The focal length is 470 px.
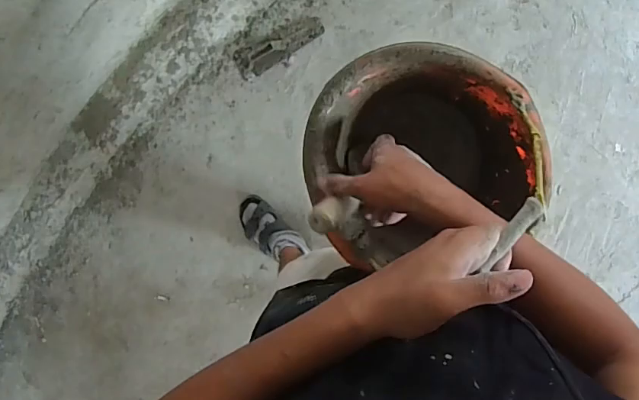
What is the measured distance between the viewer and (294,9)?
1394mm

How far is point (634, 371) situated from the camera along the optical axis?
303 millimetres

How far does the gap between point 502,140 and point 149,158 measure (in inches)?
46.59

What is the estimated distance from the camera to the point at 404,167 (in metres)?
0.47

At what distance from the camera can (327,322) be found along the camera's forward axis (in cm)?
33.7

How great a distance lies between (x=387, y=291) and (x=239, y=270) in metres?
1.19

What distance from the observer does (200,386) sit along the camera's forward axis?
354mm

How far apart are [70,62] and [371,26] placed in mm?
886

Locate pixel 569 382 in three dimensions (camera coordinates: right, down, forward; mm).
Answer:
(166, 117, 261)

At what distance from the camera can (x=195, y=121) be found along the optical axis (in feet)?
4.78

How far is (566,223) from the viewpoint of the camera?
133.9cm

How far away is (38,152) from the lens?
132.4 cm

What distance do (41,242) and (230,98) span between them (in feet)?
2.81

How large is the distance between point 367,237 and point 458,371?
0.837 ft

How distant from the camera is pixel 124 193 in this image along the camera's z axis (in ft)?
4.87

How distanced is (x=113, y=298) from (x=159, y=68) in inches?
31.08

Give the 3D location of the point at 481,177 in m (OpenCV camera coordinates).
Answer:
(0.228, -0.035, 0.639)

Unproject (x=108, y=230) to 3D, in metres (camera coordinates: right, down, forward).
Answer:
(-0.722, 0.091, 1.496)
